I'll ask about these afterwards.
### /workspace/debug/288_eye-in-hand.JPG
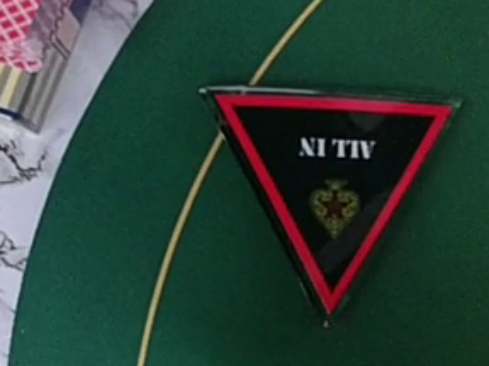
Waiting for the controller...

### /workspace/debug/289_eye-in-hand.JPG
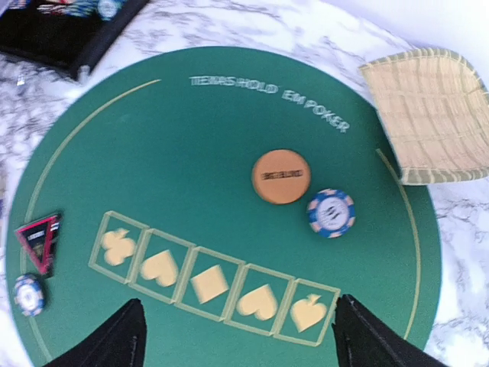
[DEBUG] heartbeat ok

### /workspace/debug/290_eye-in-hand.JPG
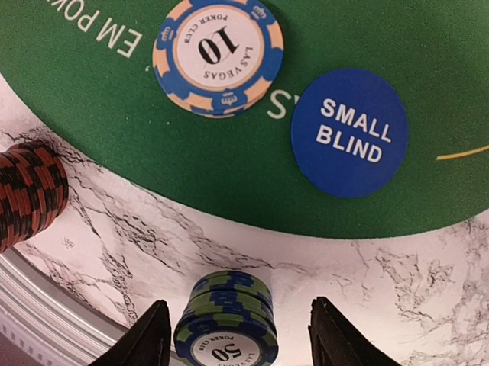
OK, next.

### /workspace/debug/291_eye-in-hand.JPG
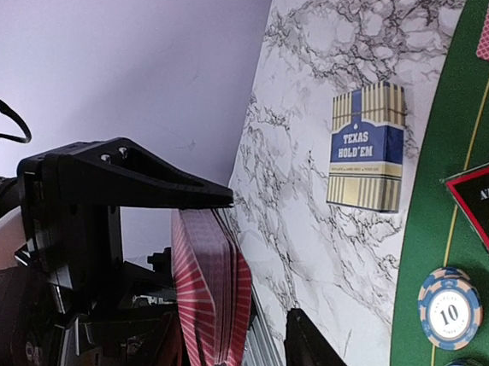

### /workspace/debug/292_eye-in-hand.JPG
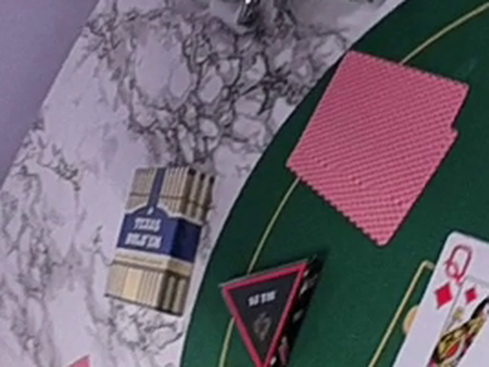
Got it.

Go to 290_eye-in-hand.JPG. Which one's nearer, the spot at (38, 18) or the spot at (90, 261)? spot at (38, 18)
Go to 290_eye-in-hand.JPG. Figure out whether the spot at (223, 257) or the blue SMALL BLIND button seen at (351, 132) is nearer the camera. blue SMALL BLIND button seen at (351, 132)
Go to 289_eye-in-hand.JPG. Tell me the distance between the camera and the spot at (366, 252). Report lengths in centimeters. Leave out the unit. 21.9
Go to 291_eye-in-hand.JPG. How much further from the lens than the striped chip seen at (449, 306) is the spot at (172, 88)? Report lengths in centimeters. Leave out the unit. 39.7
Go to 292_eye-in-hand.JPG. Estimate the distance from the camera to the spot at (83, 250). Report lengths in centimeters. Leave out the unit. 49.9
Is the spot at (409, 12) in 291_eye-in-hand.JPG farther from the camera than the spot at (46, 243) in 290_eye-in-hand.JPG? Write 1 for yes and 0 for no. 1
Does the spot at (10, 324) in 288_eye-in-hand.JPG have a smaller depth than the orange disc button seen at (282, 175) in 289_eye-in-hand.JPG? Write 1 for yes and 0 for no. 1
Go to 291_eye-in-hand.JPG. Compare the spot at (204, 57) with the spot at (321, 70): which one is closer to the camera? spot at (321, 70)
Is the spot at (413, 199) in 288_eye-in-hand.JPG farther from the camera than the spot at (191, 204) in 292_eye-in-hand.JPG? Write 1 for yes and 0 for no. 0
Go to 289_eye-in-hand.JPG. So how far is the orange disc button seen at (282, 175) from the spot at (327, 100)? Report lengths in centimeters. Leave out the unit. 9.7
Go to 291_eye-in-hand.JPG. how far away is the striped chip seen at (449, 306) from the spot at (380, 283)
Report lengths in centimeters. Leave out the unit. 7.3
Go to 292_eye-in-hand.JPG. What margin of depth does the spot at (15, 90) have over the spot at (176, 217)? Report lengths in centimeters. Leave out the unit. 31.7
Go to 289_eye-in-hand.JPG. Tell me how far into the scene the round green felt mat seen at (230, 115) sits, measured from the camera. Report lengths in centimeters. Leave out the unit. 24.7
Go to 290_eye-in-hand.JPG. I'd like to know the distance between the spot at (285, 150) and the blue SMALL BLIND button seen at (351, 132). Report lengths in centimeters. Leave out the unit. 2.5
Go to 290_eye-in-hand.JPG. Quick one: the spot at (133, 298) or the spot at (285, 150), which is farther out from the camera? spot at (133, 298)
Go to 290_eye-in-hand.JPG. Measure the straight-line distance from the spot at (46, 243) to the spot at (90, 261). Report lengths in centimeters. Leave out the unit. 2.9
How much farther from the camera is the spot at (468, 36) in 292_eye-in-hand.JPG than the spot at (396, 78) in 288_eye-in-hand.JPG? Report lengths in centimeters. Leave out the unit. 13.2
